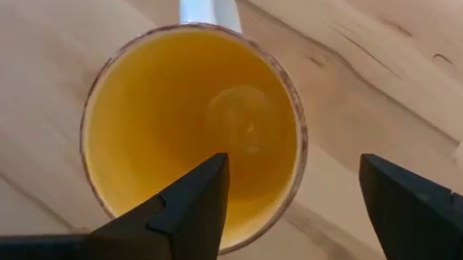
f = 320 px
[request] On which side of the mug seen at (193, 98), left or right as the camera sees it, should a brace go so it doesn't tip when the gripper pulls it sideways?
[reply] Right.
[request] Suppose the image is a map with north at the top. Is the mug seen at (193, 98) north of the pale handle seen at (209, 7)?
[reply] No.
